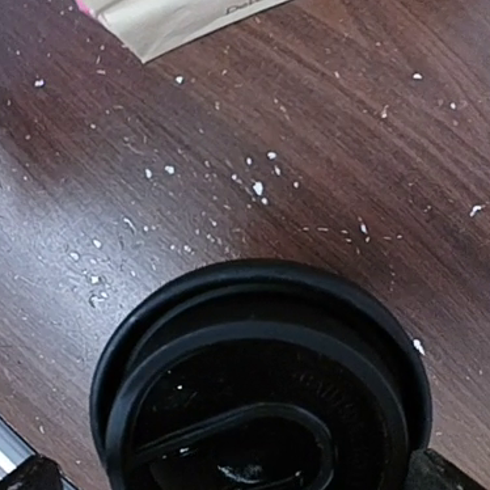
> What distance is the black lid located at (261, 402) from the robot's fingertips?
2.2 cm.
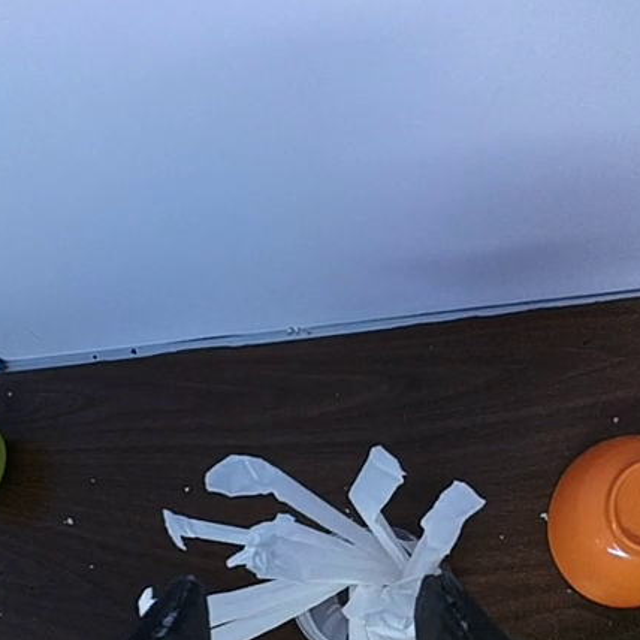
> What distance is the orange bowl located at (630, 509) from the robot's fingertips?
23.8 cm.
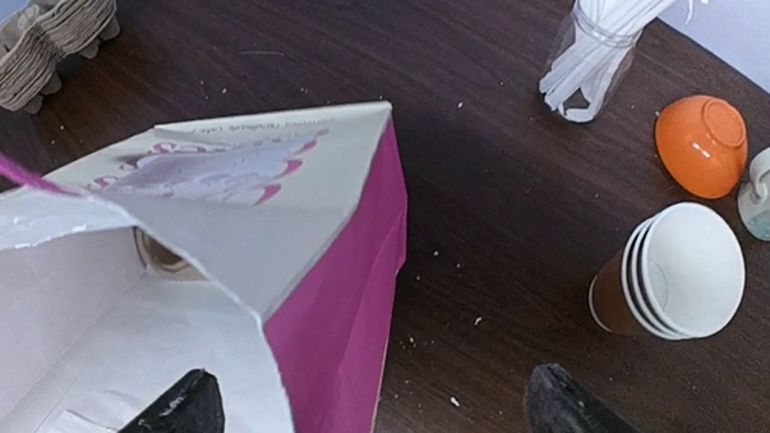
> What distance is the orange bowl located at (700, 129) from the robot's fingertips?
41.2 cm.
